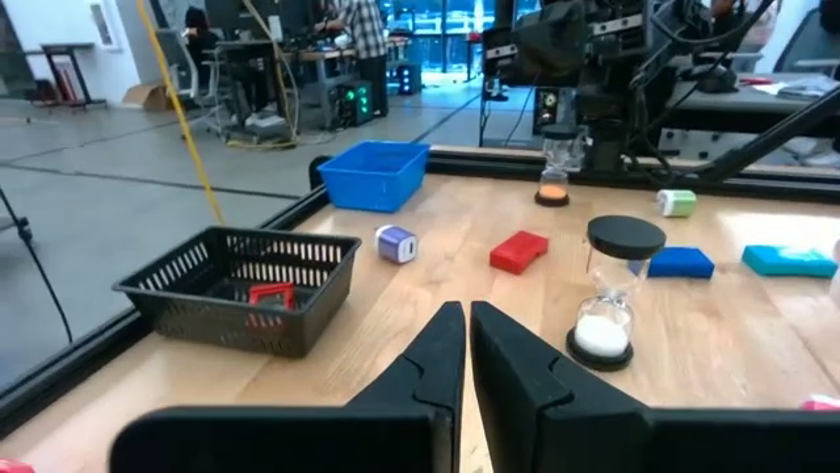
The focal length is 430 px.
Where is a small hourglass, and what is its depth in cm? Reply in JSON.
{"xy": [625, 238], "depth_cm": 25.8}
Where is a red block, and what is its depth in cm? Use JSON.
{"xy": [523, 247], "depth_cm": 42.6}
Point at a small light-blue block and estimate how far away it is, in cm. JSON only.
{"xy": [771, 260], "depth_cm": 38.7}
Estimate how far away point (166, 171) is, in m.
3.264
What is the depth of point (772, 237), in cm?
46.2
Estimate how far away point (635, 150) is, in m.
0.651
